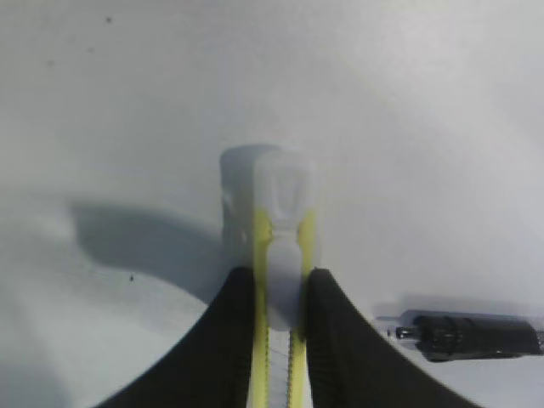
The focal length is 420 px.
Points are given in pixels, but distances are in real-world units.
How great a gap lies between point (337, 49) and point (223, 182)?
0.043 metres

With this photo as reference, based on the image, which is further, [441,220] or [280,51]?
[441,220]

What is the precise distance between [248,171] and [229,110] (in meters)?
0.016

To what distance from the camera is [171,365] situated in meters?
0.073

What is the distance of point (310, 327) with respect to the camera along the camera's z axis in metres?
0.104

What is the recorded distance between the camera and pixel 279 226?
11.2 cm

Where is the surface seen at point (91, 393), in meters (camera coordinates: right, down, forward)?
(-0.052, 0.059, 0.121)

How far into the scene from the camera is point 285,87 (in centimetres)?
10.2

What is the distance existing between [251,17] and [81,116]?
4.4cm

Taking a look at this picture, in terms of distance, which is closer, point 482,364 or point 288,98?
point 288,98

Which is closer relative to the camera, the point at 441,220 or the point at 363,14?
the point at 363,14

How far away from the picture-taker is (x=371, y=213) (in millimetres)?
120

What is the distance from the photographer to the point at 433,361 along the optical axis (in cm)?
13.8

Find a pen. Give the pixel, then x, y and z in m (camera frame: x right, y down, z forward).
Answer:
(476,336), at (0.066, 0.047, 0.137)

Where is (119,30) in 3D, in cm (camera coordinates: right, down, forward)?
(-3.3, -3.4, 8.9)

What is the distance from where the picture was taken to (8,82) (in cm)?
8.8

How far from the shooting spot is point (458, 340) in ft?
0.444

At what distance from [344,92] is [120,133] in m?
0.055

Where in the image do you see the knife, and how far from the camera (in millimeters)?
(276, 221), 111 millimeters
